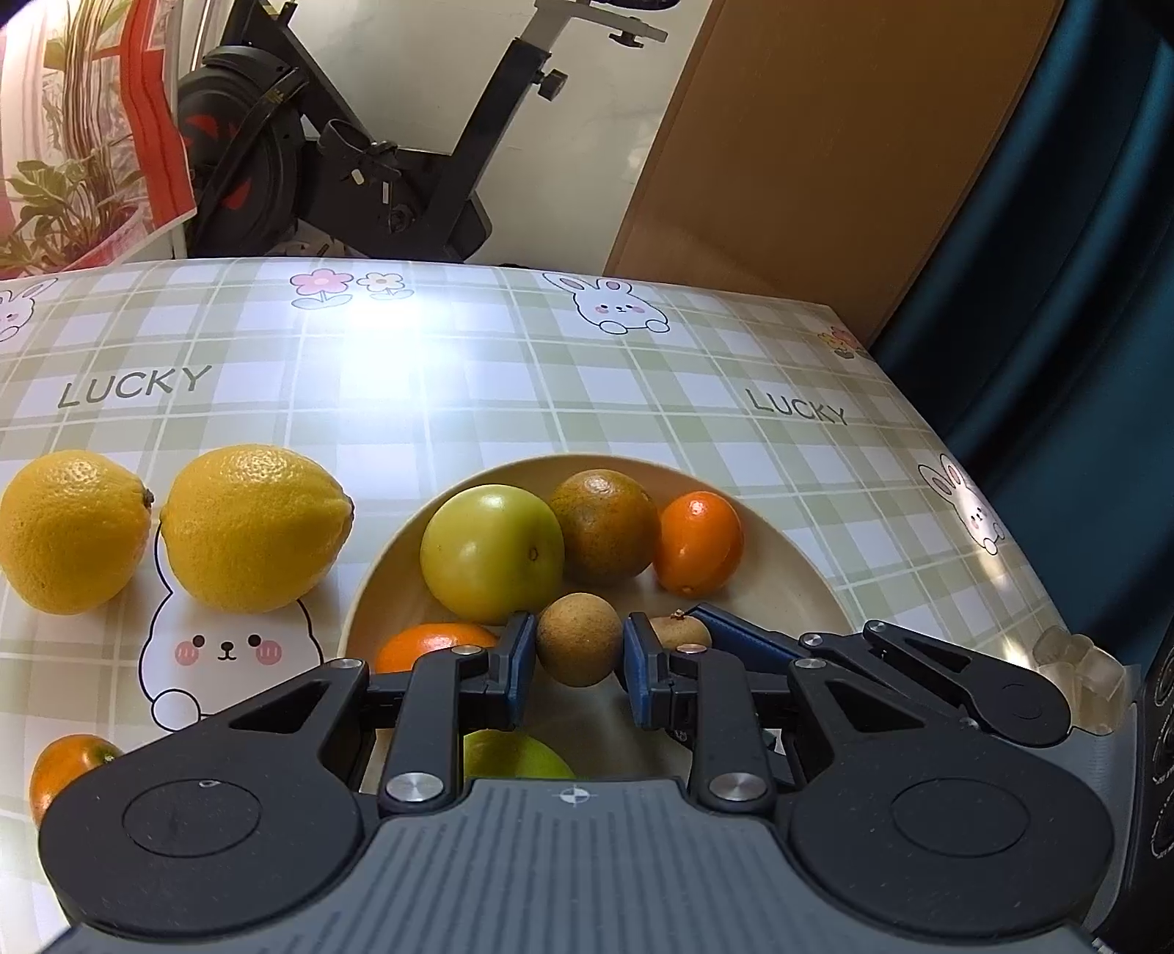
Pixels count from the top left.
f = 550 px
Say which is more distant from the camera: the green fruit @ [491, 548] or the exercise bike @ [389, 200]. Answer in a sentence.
Comparing how far the green fruit @ [491, 548] and the exercise bike @ [389, 200] are from the camera, the farther is the exercise bike.
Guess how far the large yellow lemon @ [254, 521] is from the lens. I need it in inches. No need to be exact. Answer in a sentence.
Seen from the camera, the large yellow lemon @ [254, 521] lies at a depth of 5 in.
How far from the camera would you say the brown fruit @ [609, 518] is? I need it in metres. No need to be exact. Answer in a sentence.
From the lens, the brown fruit @ [609, 518] is about 0.18 m away.
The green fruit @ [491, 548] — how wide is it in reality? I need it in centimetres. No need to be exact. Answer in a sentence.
The real width of the green fruit @ [491, 548] is roughly 4 cm.
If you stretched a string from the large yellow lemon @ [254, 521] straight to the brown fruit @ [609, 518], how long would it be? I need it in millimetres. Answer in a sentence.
Measured in 3D, the distance from the large yellow lemon @ [254, 521] to the brown fruit @ [609, 518] is 112 mm.
